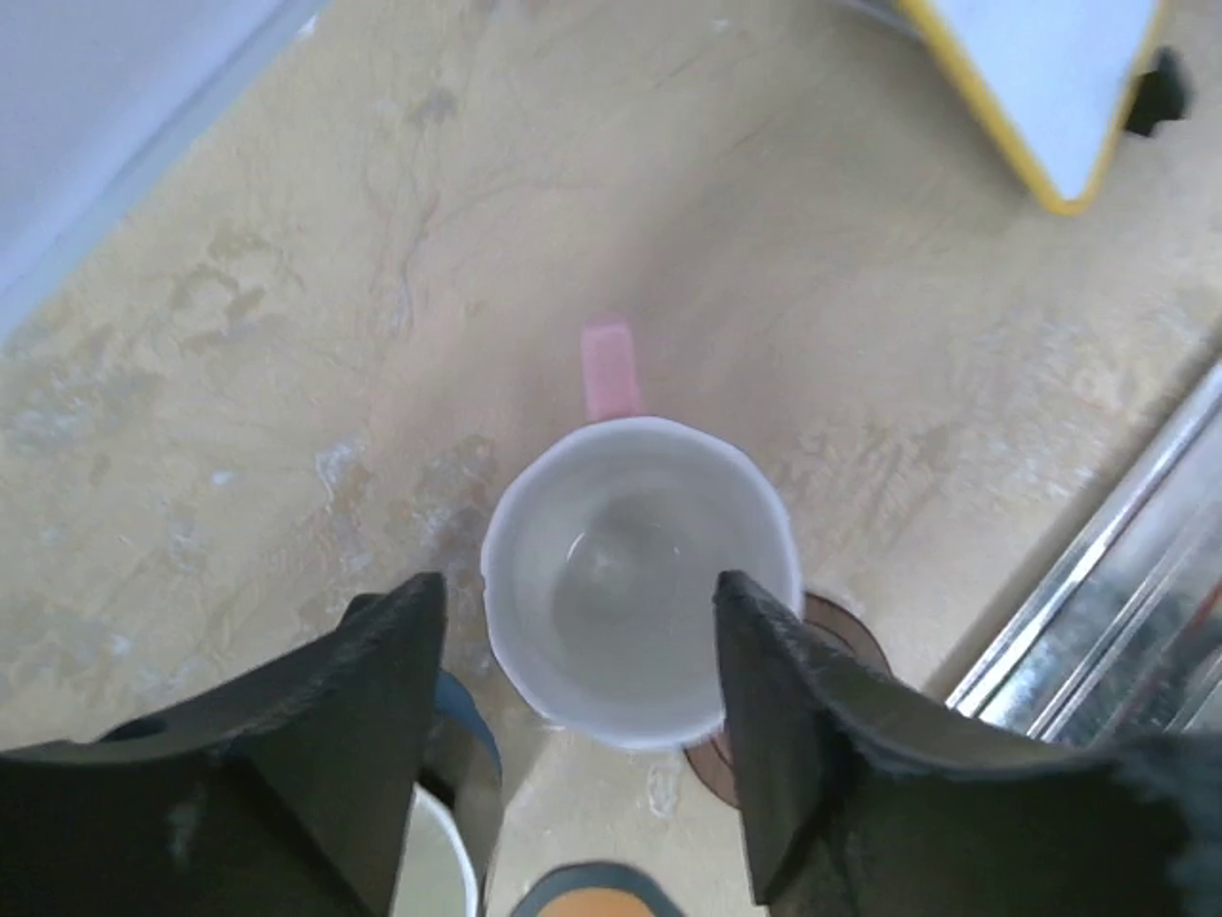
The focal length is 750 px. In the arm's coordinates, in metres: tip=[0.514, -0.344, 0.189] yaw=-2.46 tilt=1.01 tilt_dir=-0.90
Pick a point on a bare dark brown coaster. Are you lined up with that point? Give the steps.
Bare dark brown coaster: at (711, 759)
Spot straight below the gripper: (592, 596)
Offset right in the picture ≈ 0.047 m
Offset up in the picture ≈ -0.064 m
Picture right, in the arm's axes = (cos(yaw), sin(yaw)) = (cos(-2.46), sin(-2.46)) = (-0.777, -0.630)
Picture up, in the arm's axes = (-sin(yaw), cos(yaw)) = (0.630, -0.777)
Move = offset right · picture right + offset up · picture up = 0.047 · (-0.777, -0.630) + (-0.064) · (0.630, -0.777) = (-0.077, 0.020) m
Target = tip + move = (0.514, -0.344) + (-0.077, 0.020) = (0.437, -0.324) m
Length of the move = √((-0.077)² + 0.020²) = 0.080 m
Lined up (within 0.02 m)? 0.080 ≥ 0.02, so no
